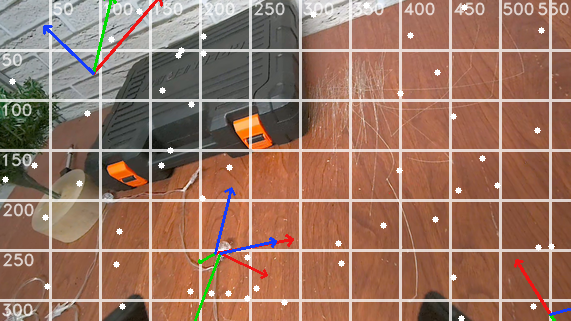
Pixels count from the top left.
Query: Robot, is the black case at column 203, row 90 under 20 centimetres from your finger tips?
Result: no
